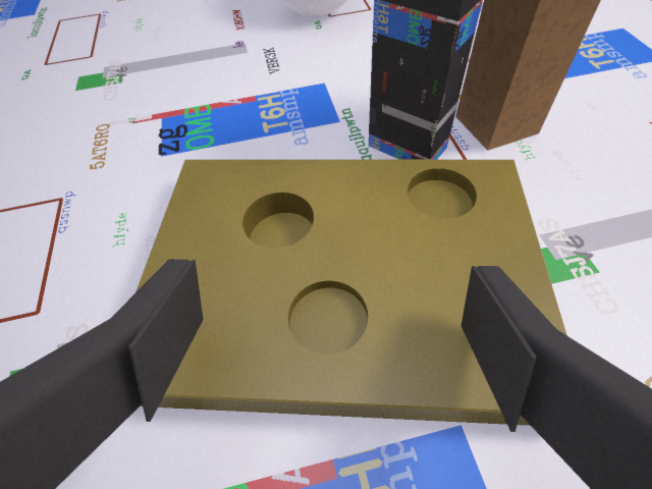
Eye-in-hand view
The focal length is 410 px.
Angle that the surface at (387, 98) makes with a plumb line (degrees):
0 deg
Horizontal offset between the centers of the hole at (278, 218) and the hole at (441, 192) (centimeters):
6.5 cm
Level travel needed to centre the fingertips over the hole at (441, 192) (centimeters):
6.7 cm
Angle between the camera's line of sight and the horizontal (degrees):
54 deg
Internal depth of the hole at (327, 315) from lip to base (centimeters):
0.5 cm
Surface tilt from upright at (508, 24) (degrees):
0 deg
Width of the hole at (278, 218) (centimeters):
2.8 cm
